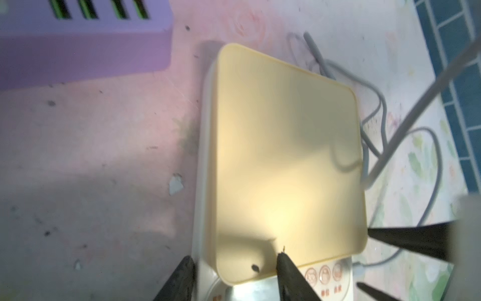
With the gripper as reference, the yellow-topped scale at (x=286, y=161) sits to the right.
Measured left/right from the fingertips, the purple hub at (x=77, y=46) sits 69 mm left.
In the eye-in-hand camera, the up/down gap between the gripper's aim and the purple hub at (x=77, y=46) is 97 mm up.
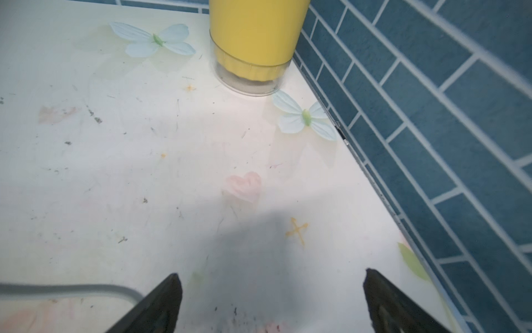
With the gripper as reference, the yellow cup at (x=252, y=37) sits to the left.
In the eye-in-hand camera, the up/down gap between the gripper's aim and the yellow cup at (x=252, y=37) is 119 mm up.
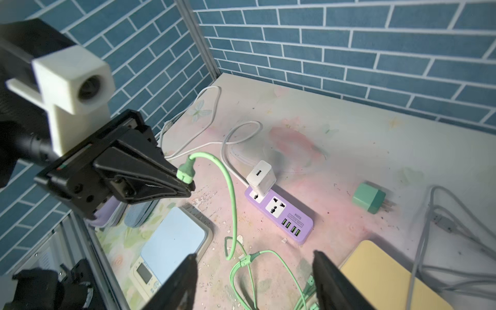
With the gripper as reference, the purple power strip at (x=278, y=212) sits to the right.
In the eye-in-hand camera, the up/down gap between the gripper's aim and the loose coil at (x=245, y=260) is 245 mm down.
